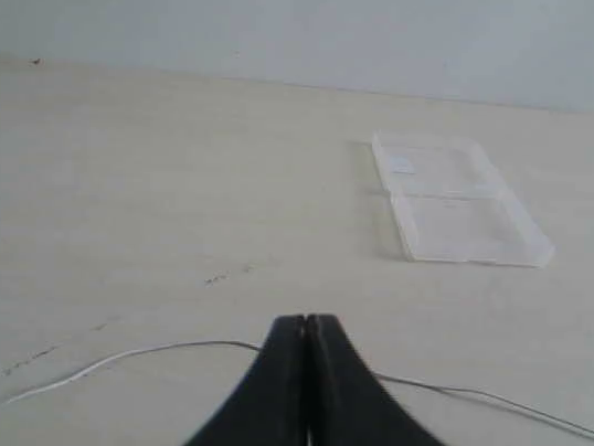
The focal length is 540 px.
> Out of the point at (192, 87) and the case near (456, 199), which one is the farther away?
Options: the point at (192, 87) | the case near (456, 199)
the point at (192, 87)
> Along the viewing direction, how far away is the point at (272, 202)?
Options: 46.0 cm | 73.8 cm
46.0 cm
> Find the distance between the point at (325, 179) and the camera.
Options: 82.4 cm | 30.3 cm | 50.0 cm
50.0 cm
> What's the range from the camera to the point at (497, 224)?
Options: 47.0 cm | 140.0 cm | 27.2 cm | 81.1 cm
47.0 cm
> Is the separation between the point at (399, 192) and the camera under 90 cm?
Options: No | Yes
Yes
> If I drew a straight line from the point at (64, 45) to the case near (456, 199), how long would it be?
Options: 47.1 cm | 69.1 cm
47.1 cm
